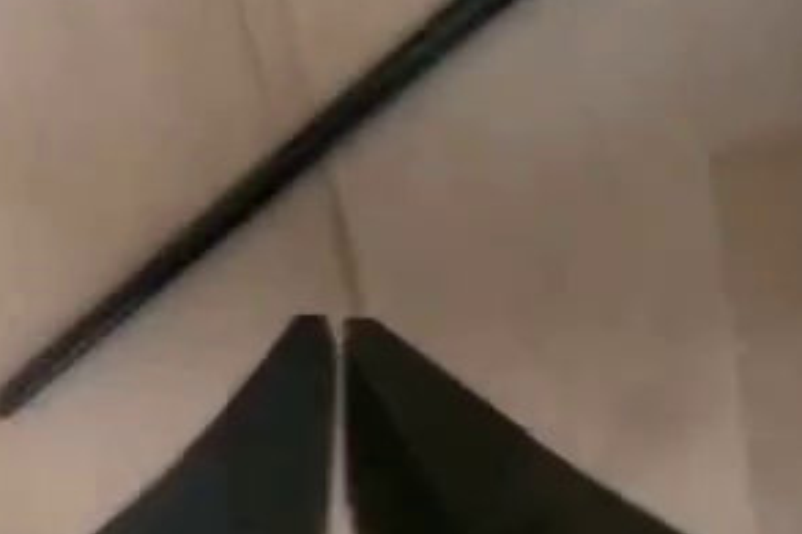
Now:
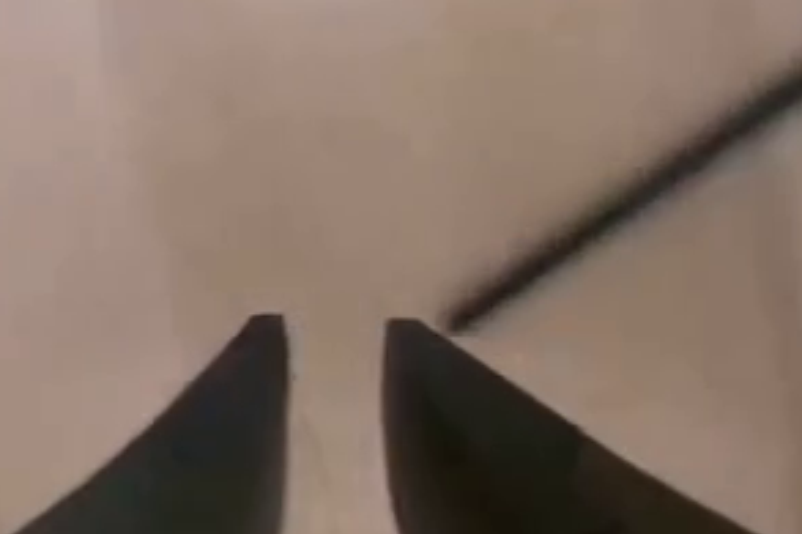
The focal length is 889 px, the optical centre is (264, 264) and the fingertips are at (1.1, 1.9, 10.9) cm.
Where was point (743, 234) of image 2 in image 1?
[315, 270]
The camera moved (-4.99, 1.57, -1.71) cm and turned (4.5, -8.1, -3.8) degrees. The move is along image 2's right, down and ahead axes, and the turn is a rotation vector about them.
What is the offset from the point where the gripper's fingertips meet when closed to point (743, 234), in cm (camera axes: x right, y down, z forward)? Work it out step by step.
Same point in image 1: (315, 270)
Lens distortion: small
Corrected for the turn = (315, 270) rotated by (-4.5, 8.1, 3.8) degrees = (441, 349)
Shift in x = 441 - 743 = -302 px
Pixels from centre = 441 - 264 = 177 px
Depth = (focal length × move right - pixels from centre × move ahead) / shift = (889 × (-4.99) - 177 × (-1.71)) / (-302) = (-4436.11 - (-302.67)) / (-302) = -4133.44 / (-302) = 13.7 cm
Right of the camera = (x - centre x) × depth / focal length = (743 - 264) × 13.7 / 889 = 7.4 cm
Down from the camera = (y - centre y) × depth / focal length = (234 - 264) × 13.7 / 889 = -0.5 cm
Offset = (right, down, depth) - fingertips = (7.4, -0.5, 13.7) - (1.1, 1.9, 10.9) = (6.3, -2.4, 2.8) cm
Would closing now pinch that exact spot? no
